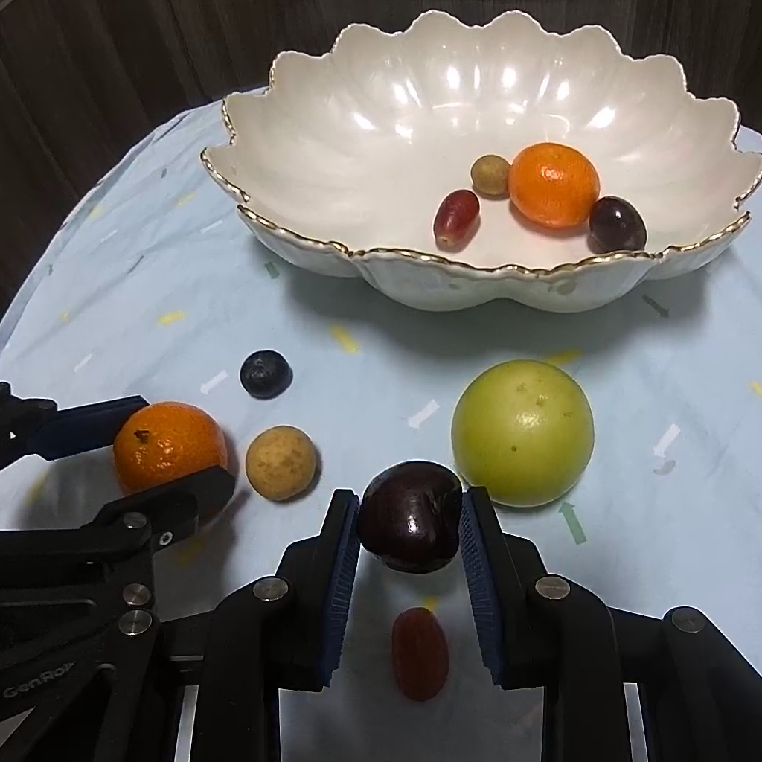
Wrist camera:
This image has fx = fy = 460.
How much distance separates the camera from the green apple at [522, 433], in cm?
12.9 cm.

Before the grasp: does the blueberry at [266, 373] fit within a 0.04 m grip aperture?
Yes.

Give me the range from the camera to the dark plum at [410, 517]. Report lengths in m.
0.106 m.

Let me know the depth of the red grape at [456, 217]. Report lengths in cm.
20.5 cm.

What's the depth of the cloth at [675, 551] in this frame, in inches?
5.4 in.

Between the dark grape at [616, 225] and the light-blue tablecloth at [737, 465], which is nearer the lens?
The light-blue tablecloth.

